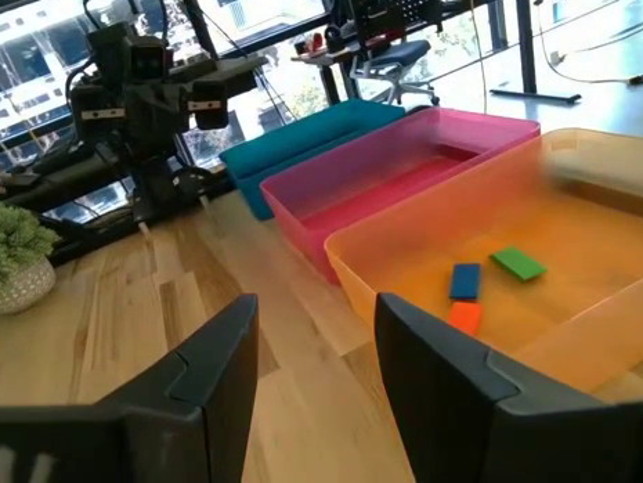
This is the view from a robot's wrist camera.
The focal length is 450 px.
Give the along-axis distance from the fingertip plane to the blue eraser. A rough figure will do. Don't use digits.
Twenty-four centimetres.
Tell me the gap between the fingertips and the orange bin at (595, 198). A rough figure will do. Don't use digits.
Forty-one centimetres.
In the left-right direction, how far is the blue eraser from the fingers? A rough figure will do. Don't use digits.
Right by fourteen centimetres.
